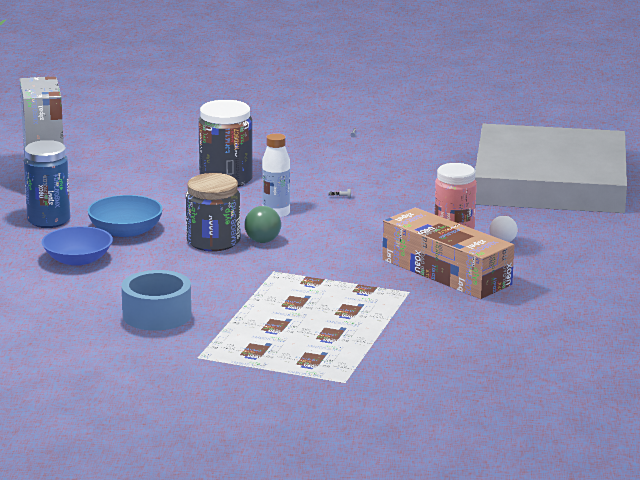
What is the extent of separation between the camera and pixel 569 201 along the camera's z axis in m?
3.077

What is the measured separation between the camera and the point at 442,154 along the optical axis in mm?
3305

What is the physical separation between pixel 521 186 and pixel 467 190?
214mm

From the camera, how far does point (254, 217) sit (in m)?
2.927

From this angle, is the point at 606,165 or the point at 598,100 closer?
the point at 606,165

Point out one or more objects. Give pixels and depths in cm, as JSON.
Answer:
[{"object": "box", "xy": [448, 252], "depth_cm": 279.7}, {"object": "bottle", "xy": [276, 175], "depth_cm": 302.0}]

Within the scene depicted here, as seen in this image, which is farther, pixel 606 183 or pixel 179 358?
pixel 606 183

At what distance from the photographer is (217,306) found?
9.023 feet

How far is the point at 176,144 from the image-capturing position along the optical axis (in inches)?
131.44

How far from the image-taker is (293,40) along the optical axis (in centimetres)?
387.7

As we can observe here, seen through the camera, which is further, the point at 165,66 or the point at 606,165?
the point at 165,66

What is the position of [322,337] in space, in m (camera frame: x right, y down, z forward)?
(0.003, 0.134, 2.662)

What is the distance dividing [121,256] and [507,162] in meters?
0.665

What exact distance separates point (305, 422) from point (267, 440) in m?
0.066

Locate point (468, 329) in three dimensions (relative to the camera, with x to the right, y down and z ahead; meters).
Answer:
(0.207, 0.125, 2.689)

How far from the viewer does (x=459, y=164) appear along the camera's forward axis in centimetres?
292.2

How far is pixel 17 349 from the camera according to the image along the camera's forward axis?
262.3cm

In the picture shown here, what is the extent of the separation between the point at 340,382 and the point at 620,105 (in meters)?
1.206
